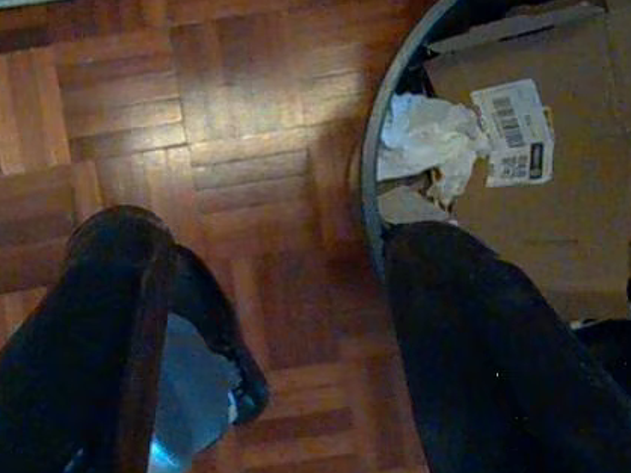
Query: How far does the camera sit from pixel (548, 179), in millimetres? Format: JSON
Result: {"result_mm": 500}
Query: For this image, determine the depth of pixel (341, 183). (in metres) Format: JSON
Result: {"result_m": 0.630}
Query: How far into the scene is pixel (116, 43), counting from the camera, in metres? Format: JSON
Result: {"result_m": 0.591}
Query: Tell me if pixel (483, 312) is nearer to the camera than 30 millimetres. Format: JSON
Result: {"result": false}
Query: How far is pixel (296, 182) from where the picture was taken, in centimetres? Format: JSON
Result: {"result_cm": 62.7}
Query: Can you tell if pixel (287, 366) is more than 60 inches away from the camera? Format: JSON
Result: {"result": false}
